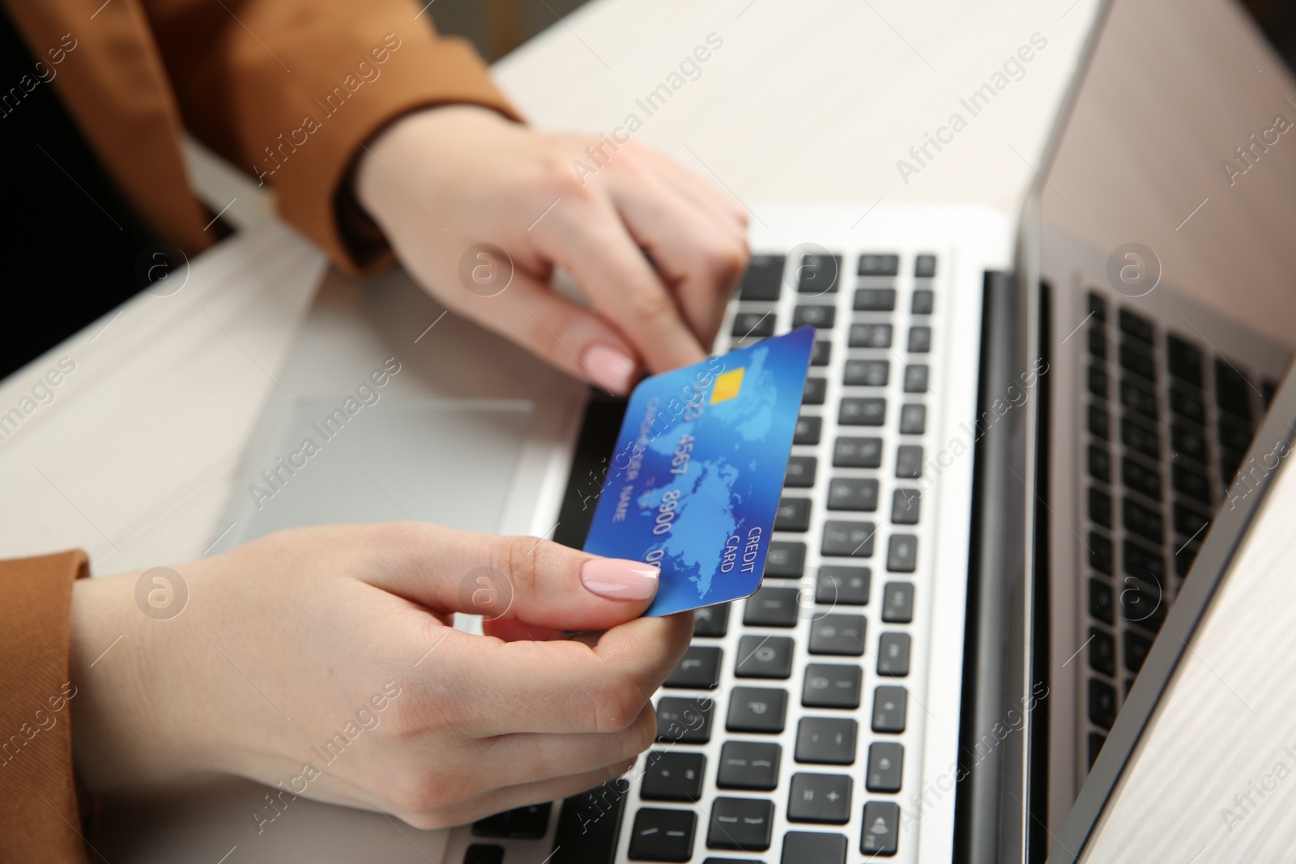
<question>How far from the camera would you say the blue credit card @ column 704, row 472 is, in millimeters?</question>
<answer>Maybe 346 millimeters.</answer>
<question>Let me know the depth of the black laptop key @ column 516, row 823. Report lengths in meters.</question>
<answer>Close to 0.338 meters.</answer>
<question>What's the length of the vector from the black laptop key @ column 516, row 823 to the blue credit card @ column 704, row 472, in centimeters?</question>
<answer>Around 9.9 centimeters.</answer>
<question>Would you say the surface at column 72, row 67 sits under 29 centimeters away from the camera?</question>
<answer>No</answer>
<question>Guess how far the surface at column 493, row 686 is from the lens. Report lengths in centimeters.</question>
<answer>Approximately 31.3 centimeters.</answer>
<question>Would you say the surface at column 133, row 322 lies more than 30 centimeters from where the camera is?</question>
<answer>Yes</answer>
